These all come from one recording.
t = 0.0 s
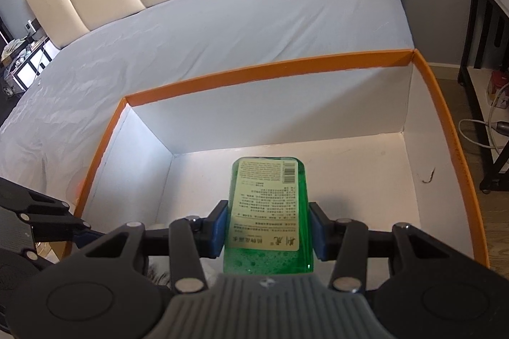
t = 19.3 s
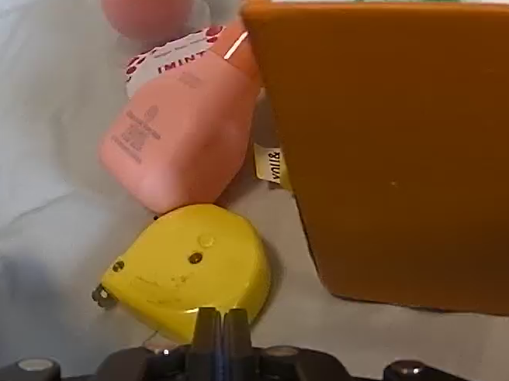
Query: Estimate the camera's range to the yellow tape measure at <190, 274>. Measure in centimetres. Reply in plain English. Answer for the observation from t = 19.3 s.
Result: Estimated at 19.7 centimetres.
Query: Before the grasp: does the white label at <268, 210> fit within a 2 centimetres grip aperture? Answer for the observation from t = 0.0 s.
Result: No.
